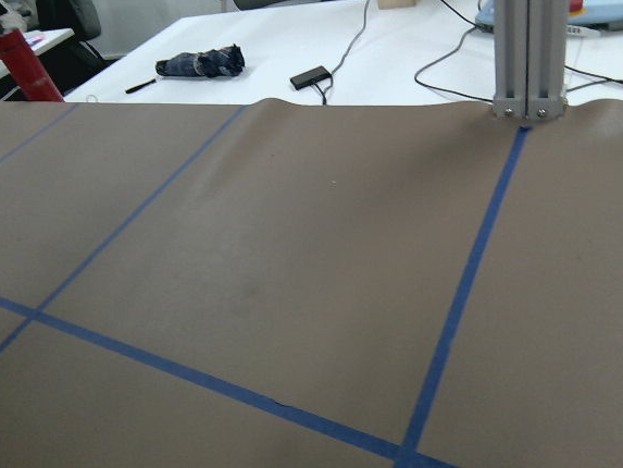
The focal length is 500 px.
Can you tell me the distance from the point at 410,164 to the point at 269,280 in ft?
0.637

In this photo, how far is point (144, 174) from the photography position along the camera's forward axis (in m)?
0.669

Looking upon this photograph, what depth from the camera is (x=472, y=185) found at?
1.551 ft

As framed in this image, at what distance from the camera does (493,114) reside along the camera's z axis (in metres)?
0.540

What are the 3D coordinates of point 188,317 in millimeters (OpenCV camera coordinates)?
(-110, 74, 452)

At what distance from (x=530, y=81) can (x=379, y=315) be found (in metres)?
0.286

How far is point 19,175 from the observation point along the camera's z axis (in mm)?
776

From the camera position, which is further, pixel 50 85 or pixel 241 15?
pixel 241 15

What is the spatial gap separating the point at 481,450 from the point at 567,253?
172 millimetres

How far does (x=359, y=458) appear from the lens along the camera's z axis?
320 mm

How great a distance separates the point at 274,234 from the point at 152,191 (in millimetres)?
214

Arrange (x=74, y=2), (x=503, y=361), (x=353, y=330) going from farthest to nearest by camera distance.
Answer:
(x=74, y=2), (x=353, y=330), (x=503, y=361)

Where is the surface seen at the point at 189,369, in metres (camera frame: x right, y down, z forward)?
(-0.098, 0.109, 0.409)

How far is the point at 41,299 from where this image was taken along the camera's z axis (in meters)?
0.531

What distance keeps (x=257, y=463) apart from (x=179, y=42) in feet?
4.329

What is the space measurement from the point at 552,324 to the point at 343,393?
154 millimetres

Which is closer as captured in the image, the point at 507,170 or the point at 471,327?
the point at 471,327

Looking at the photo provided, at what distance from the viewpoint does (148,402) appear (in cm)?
39.7

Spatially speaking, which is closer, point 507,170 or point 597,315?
point 597,315

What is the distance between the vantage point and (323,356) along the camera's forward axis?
38.3 cm

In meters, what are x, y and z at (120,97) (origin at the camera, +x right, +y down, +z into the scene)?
(-0.462, -0.330, 1.212)

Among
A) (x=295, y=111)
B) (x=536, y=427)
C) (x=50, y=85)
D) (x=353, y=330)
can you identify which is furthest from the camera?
(x=50, y=85)

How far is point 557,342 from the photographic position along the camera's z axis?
1.107 ft
